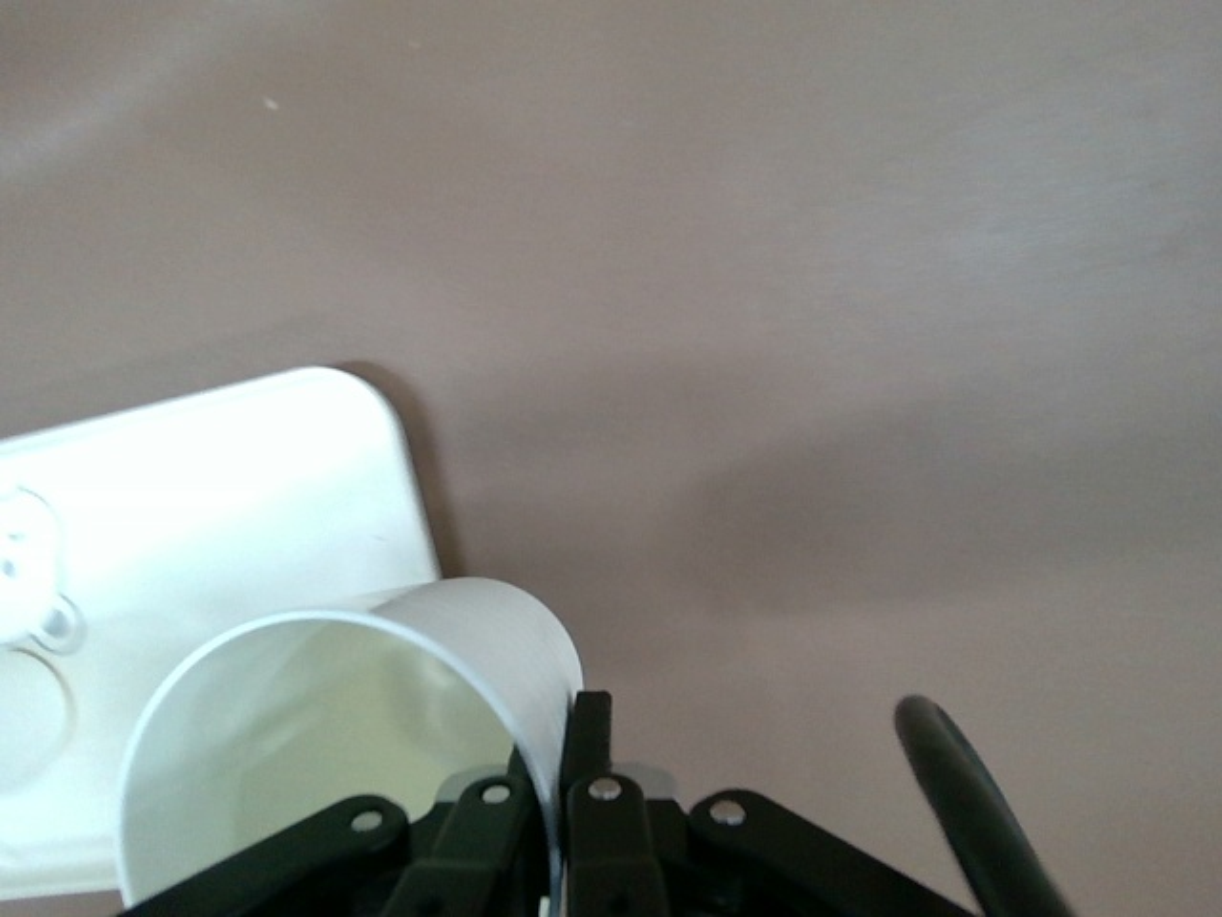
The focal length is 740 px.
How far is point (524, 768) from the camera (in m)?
0.127
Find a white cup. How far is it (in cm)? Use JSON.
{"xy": [298, 711], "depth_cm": 17.2}
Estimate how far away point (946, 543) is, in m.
0.274
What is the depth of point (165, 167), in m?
0.307
